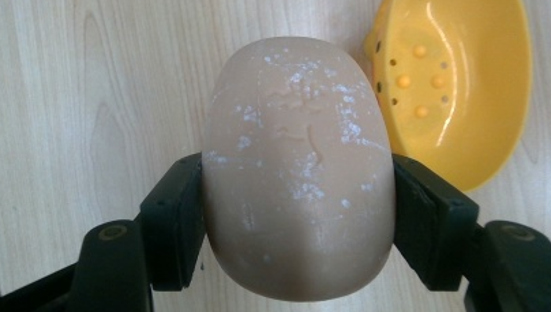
Question: At what distance from the camera does pixel (x=67, y=25) appear? Answer in centimetres. Round it.
Answer: 19 cm.

Question: Find how much deeper pixel (x=420, y=56) is than pixel (x=420, y=236) in this image. Answer in centimetres. Round it.
Answer: 11 cm.

Question: What's the camera's distance to pixel (x=375, y=32)? Answer in centimetres. Round it.
Answer: 17 cm.

Question: So how far away from us is pixel (x=273, y=239) in this picture? Answer in centimetres. Round it.
Answer: 7 cm.

Question: Is pixel (x=182, y=260) or pixel (x=82, y=205) the nearer one?
Answer: Pixel (x=182, y=260).

